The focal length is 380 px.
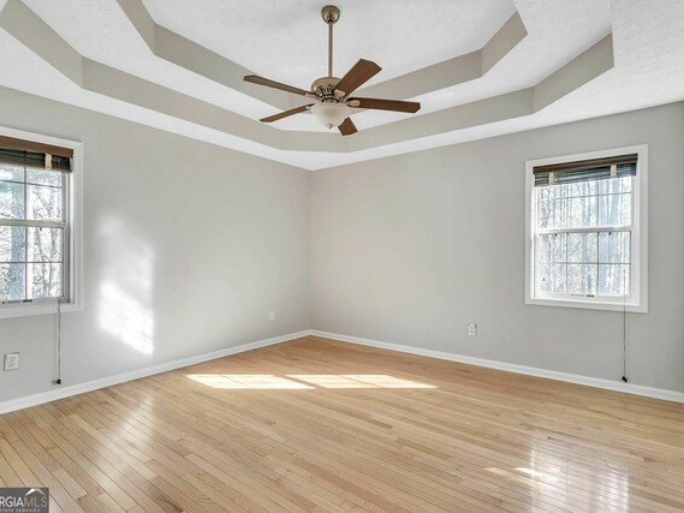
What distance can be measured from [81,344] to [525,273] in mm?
4296

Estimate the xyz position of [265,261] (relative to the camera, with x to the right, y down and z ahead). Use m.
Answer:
(-1.03, 0.07, 5.18)

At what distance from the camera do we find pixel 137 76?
3.32 m

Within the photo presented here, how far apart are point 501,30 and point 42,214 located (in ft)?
13.1

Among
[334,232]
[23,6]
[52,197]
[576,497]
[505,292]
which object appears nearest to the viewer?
[576,497]

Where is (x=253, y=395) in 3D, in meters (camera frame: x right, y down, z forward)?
(-0.78, 1.23, 3.39)

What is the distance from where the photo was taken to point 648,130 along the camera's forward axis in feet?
10.5

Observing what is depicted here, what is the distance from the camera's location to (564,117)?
347 cm

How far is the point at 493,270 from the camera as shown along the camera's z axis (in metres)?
4.11

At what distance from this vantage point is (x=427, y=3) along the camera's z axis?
2.52 m

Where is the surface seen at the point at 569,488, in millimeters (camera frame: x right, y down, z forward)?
(1215, 1238, 1983)

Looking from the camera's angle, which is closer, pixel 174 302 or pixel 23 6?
pixel 23 6

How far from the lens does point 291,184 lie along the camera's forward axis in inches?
218

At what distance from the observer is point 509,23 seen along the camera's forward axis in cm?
269

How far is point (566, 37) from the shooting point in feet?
8.41

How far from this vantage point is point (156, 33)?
2.85m

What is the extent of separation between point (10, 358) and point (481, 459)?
11.8 feet

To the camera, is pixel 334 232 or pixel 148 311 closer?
pixel 148 311

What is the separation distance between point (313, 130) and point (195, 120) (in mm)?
1422

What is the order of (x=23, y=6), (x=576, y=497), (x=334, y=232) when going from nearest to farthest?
(x=576, y=497) → (x=23, y=6) → (x=334, y=232)

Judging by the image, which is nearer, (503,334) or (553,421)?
(553,421)

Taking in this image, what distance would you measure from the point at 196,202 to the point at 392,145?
2.35 meters

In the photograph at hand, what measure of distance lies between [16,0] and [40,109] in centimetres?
108
